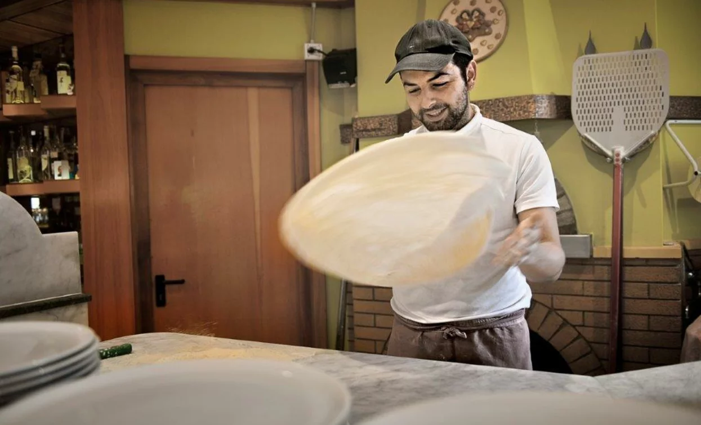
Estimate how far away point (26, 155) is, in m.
3.29
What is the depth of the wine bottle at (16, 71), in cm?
326.4
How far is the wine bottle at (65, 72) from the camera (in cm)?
311.5
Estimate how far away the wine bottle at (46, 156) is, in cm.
327.7
